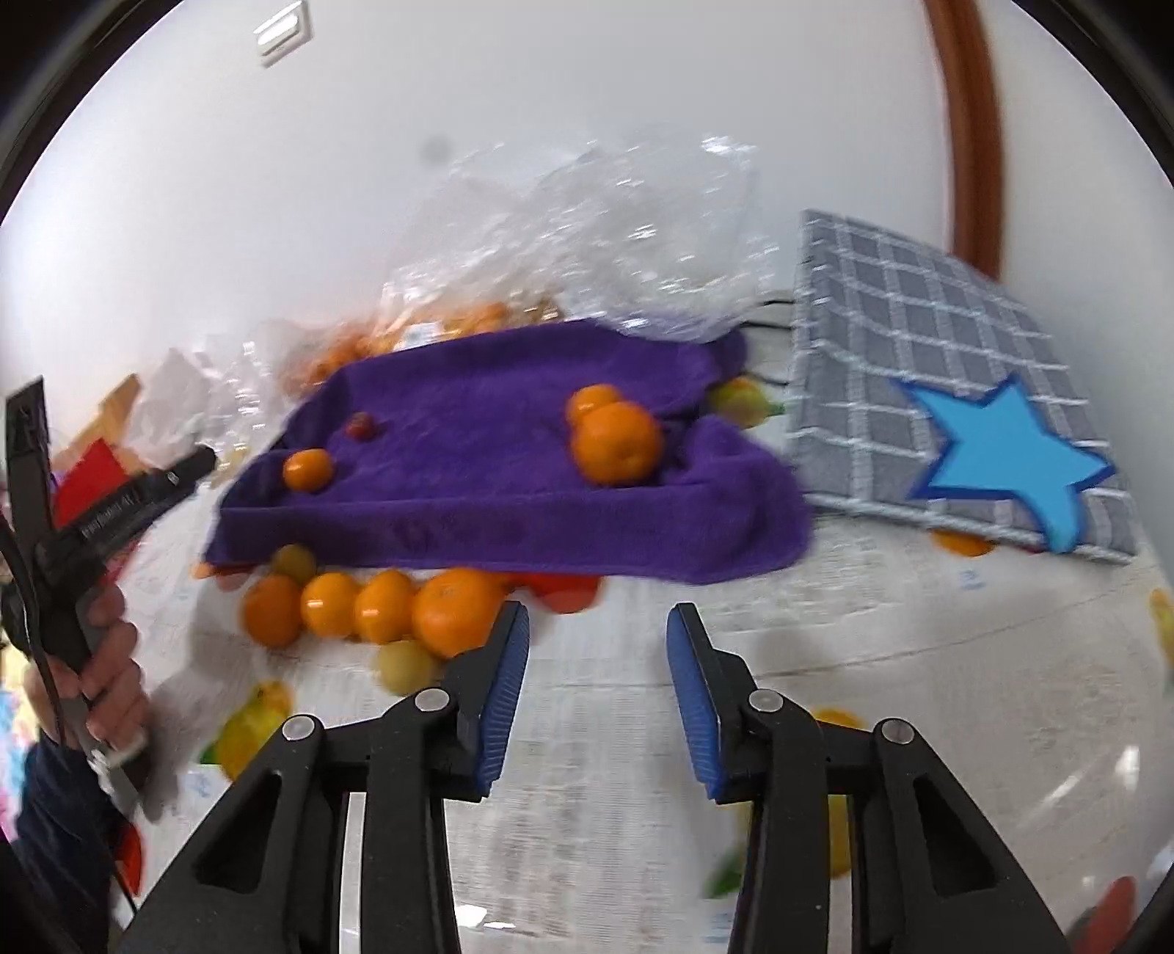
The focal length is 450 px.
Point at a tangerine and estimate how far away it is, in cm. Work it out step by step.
Location: (617, 445)
Edge pixels: (571, 443), (662, 443)
Size in pixels = 662 - 571 = 91 px
Real size ~ 4.6 cm
Depth = focal length * real size / size in pixels = 450 * 4.6 / 91 = 22.7 cm
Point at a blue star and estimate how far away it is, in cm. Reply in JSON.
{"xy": [984, 468], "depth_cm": 17.0}
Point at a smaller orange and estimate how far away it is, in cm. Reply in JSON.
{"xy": [307, 472], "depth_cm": 27.2}
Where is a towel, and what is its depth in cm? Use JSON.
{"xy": [467, 475], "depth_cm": 26.6}
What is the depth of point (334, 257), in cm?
46.5
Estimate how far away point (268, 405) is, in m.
0.38
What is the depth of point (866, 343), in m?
0.26
